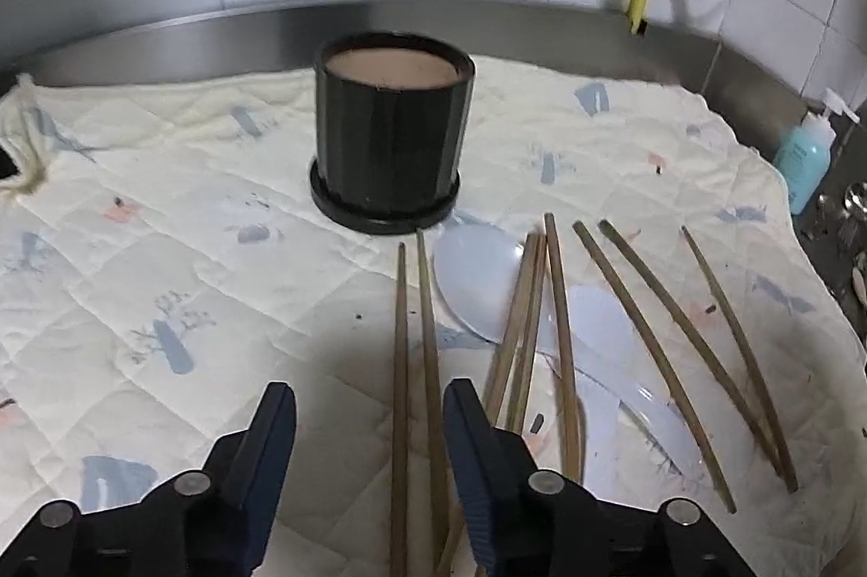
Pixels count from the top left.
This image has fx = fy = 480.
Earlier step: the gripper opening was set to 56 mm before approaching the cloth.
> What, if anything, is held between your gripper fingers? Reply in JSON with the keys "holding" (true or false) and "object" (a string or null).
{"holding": false, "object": null}
> How wide is the black utensil holder at pixel [391, 140] where the fingers would close on it, in centimeters?
9.7
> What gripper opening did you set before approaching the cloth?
I set the gripper opening to 56 mm.
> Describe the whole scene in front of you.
A pale quilted cloth with a blue and orange print covers the work surface, with a dark round pot standing on it. Several wooden chopsticks and white spoons lie loose in front of the pot. A blue pump bottle stands off to the right, near a tiled wall.
> I'd like the distance from the camera to the black utensil holder at pixel [391, 140]. Answer in centimeters.
27.6
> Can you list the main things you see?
Black pot, chopsticks, white spoons, quilted cloth, pump bottle
> Could you estimate how far the quilted cloth at pixel [122, 290] is from the camera, in centimeters?
28.2
> How far apart, point to point, are the quilted cloth at pixel [122, 290] and the black utensil holder at pixel [391, 140], in centimeters?
19.8
